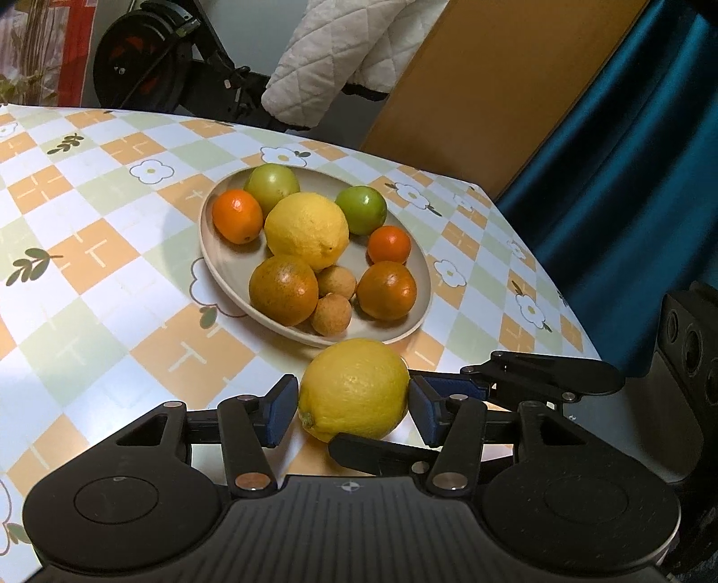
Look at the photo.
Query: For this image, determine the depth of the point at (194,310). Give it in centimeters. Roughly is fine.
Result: About 20 cm from the camera.
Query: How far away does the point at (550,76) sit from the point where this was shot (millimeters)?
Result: I'd estimate 449 mm.
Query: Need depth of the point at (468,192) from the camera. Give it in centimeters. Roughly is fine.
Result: Depth: 58 cm.
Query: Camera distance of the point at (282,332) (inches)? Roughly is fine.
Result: Depth: 8 in.
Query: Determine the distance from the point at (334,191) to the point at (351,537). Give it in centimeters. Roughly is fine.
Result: It's about 32 cm.
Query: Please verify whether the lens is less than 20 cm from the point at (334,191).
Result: no
